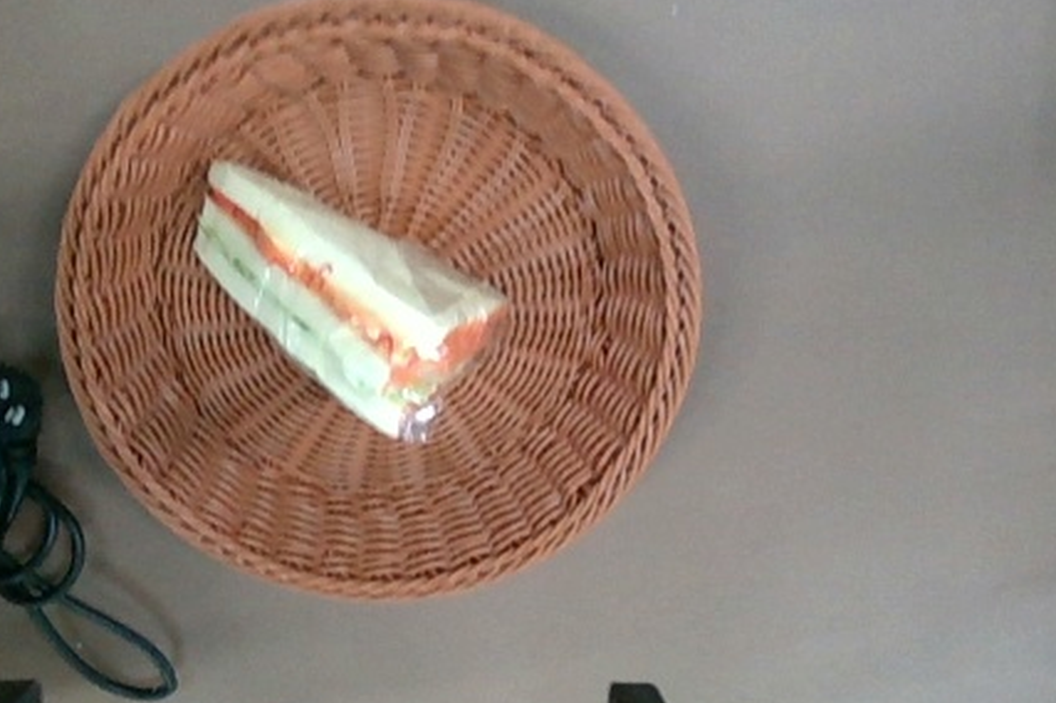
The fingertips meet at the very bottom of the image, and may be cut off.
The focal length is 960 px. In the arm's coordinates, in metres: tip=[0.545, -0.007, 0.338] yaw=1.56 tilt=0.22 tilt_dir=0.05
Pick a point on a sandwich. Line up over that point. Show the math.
Sandwich: at (342, 295)
Spot straight below the gripper: (361, 300)
Gap right in the image ≈ -0.008 m
Gap up in the image ≈ 0.000 m
Image right, in the arm's axes = (cos(yaw), sin(yaw)) = (cos(1.56), sin(1.56)) = (0.011, 1.000)
Image up, in the arm's axes = (-sin(yaw), cos(yaw)) = (-1.000, 0.011)
Move = gap right × image right + gap up × image up = -0.008 × (0.011, 1.000) + 0.000 × (-1.000, 0.011) = (0.000, -0.008) m
Goal = tip + move = (0.545, -0.007) + (0.000, -0.008) = (0.545, -0.015) m
Distance to move = √(0.000² + (-0.008)²) = 0.008 m
Lined up before the move (within 0.02 m)? 0.008 < 0.02, so yes
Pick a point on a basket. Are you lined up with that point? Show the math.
Basket: at (597, 426)
Spot straight below the gripper: (361, 300)
Gap right in the image ≈ 0.114 m
Gap up in the image ≈ -0.090 m
Image right, in the arm's axes = (cos(yaw), sin(yaw)) = (cos(1.56), sin(1.56)) = (0.011, 1.000)
Image up, in the arm's axes = (-sin(yaw), cos(yaw)) = (-1.000, 0.011)
Move = gap right × image right + gap up × image up = 0.114 × (0.011, 1.000) + (-0.090) × (-1.000, 0.011) = (0.091, 0.113) m
Goal = tip + move = (0.545, -0.007) + (0.091, 0.113) = (0.636, 0.106) m
Distance to move = √(0.091² + 0.113²) = 0.145 m
Lined up (within 0.02 m)? 0.145 ≥ 0.02, so no
